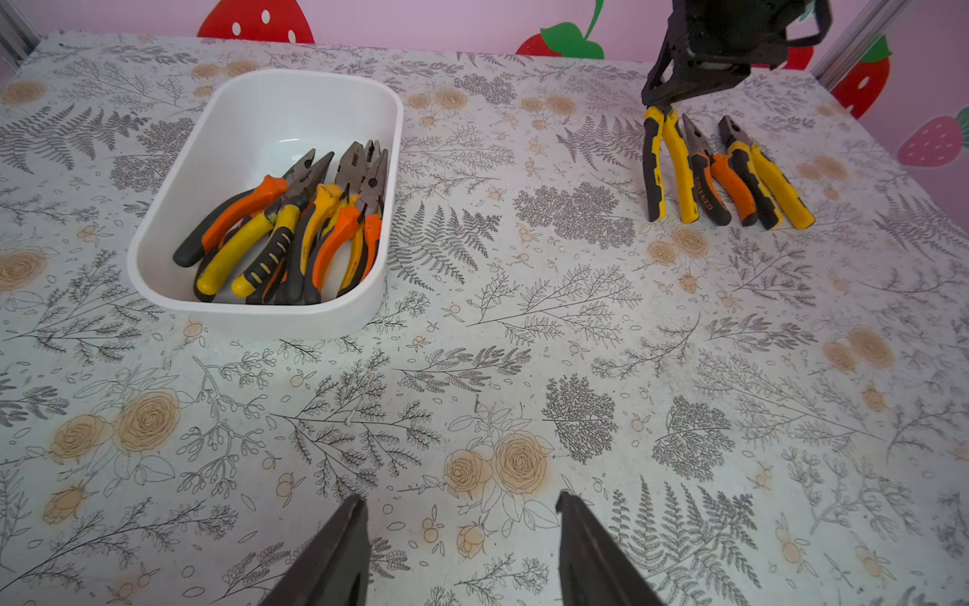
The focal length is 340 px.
(1) What movement along the gripper's own three axes takes its tips to the pliers near (293, 230)? Answer in a sentence.
Solution: It's 139 mm left, 24 mm up and 201 mm forward.
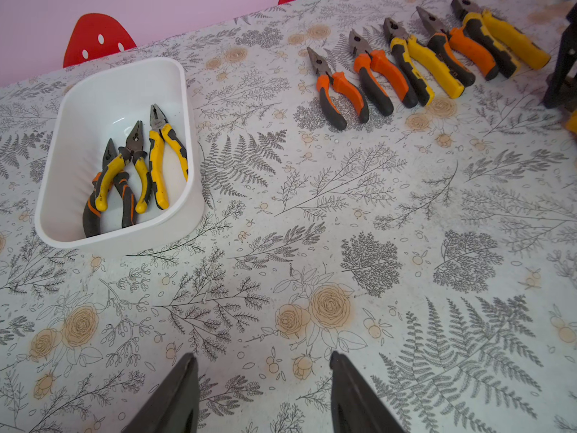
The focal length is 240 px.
(2) What movement along the gripper's own three axes takes its tips to the white box near (119, 74)? Answer in a sentence.
Solution: It's 195 mm left, 109 mm up and 301 mm forward.
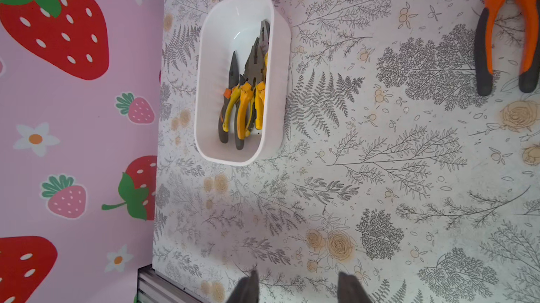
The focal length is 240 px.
(3) What movement along the gripper's own three axes takes its tips to the white storage box near (236, 6)? Answer in a sentence.
Solution: It's 103 mm left, 118 mm up and 404 mm forward.
